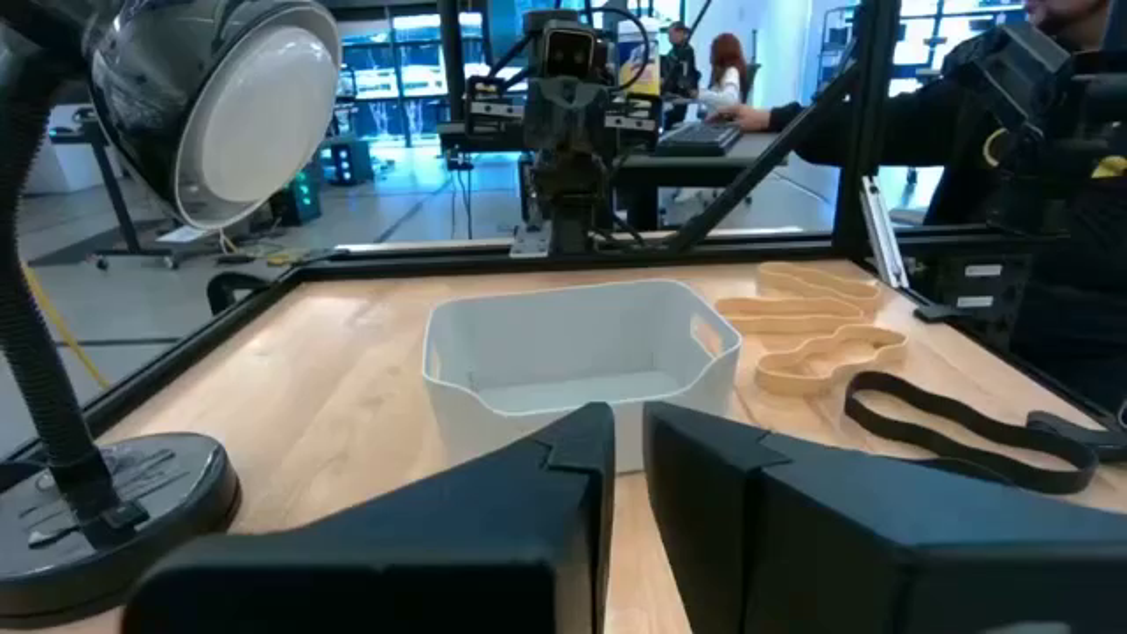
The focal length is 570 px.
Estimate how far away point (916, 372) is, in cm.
45.8
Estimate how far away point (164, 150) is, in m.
0.250
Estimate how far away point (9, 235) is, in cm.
28.9
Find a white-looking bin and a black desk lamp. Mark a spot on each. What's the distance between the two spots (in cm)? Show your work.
White-looking bin: at (624, 344), depth: about 46.3 cm
Black desk lamp: at (208, 71), depth: about 24.6 cm
Offset in the image plane: about 23.9 cm
Depth offset = 46.3 - 24.6 = 21.7 cm
Total distance = sqrt(offset in the image plane^2 + depth offset^2) = sqrt(23.9^2 + 21.7^2) = 32.3 cm
